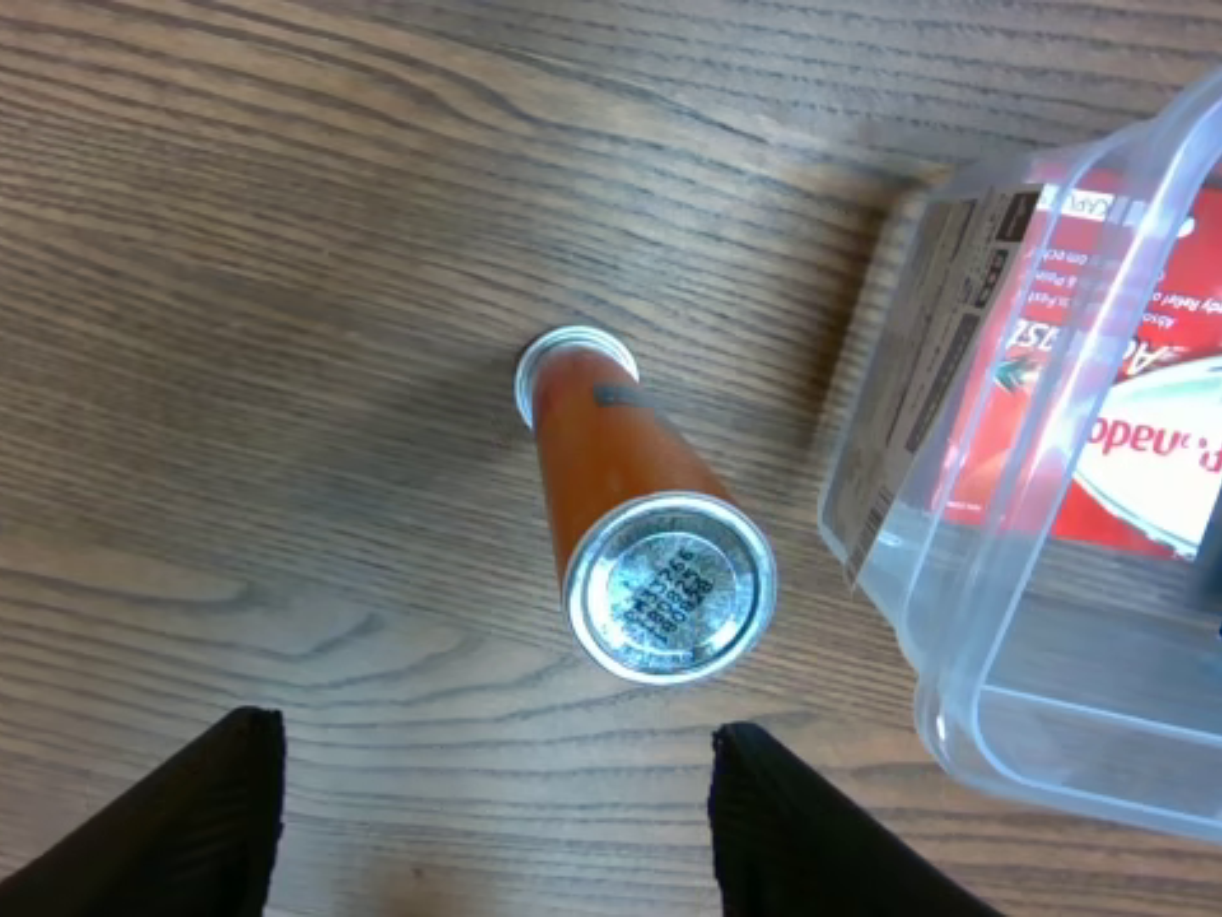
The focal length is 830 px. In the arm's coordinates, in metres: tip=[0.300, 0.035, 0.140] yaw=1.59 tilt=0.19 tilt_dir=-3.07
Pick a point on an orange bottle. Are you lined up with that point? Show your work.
Orange bottle: at (663, 559)
Spot straight below the gripper: (499, 443)
Offset right in the image ≈ 0.023 m
Offset up in the image ≈ 0.016 m (measured in the arm's xy plane; from this camera angle, the point appears below the landing spot)
Image right, in the arm's axes = (cos(yaw), sin(yaw)) = (cos(1.59), sin(1.59)) = (-0.019, 1.000)
Image up, in the arm's axes = (-sin(yaw), cos(yaw)) = (-1.000, -0.019)
Move = offset right × image right + offset up × image up = 0.023 × (-0.019, 1.000) + 0.016 × (-1.000, -0.019) = (-0.016, 0.023) m
Target = tip + move = (0.300, 0.035) + (-0.016, 0.023) = (0.284, 0.058) m
Distance to move = √((-0.016)² + 0.023²) = 0.028 m
Lined up (within 0.02 m)? 0.028 ≥ 0.02, so no
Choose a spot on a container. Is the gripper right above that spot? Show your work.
Container: at (1098, 714)
Spot straight below the gripper: (499, 443)
Offset right in the image ≈ 0.135 m
Offset up in the image ≈ -0.044 m
Image right, in the arm's axes = (cos(yaw), sin(yaw)) = (cos(1.59), sin(1.59)) = (-0.019, 1.000)
Image up, in the arm's axes = (-sin(yaw), cos(yaw)) = (-1.000, -0.019)
Move = offset right × image right + offset up × image up = 0.135 × (-0.019, 1.000) + (-0.044) × (-1.000, -0.019) = (0.041, 0.136) m
Target = tip + move = (0.300, 0.035) + (0.041, 0.136) = (0.341, 0.171) m
Distance to move = √(0.041² + 0.136²) = 0.142 m
Lined up (within 0.02 m)? 0.142 ≥ 0.02, so no
